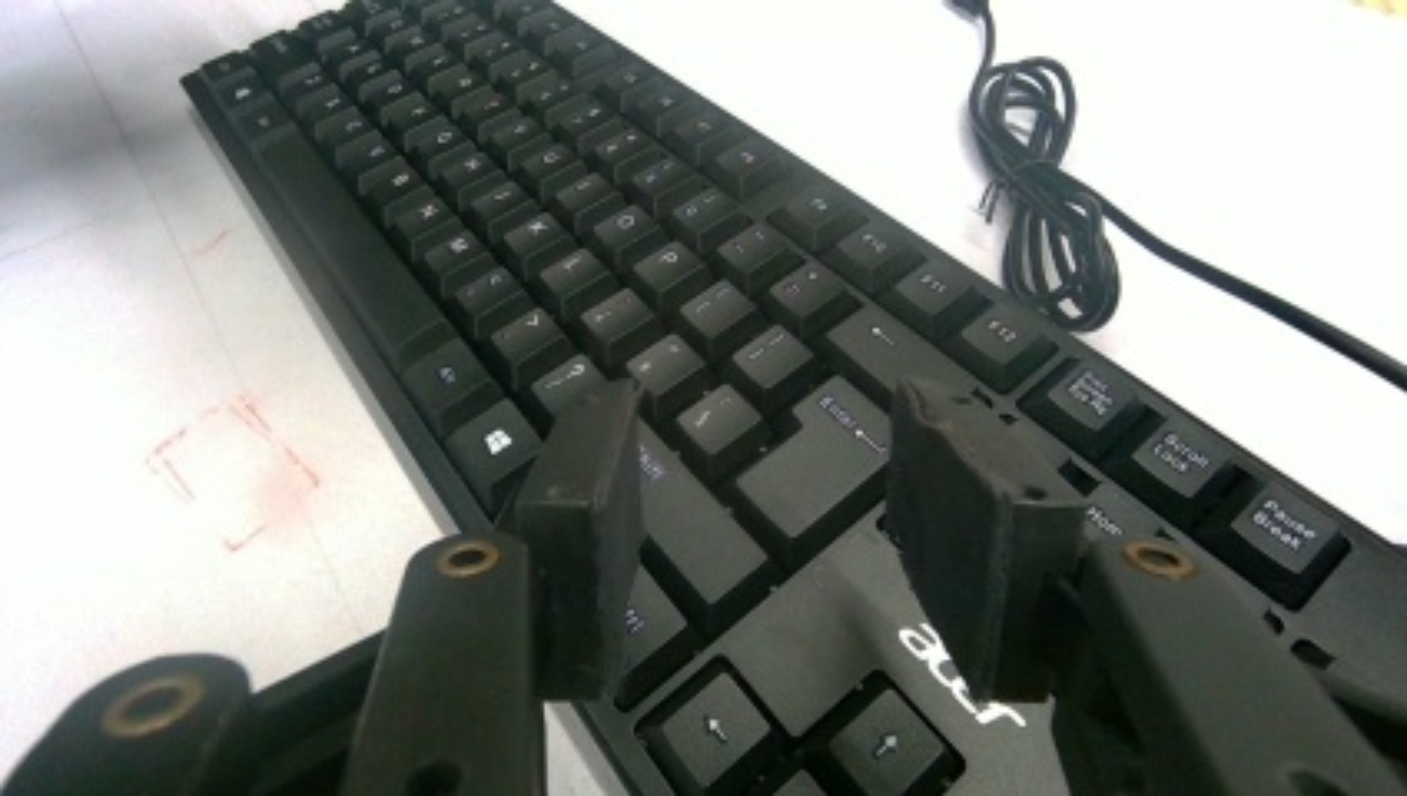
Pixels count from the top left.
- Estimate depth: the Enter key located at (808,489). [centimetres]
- Somewhere near 13.7 centimetres.
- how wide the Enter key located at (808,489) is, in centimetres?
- 2.0 centimetres wide.
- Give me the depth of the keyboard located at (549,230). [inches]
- I'd say 7.3 inches.
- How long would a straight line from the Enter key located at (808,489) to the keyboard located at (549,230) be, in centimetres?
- roughly 9.9 centimetres
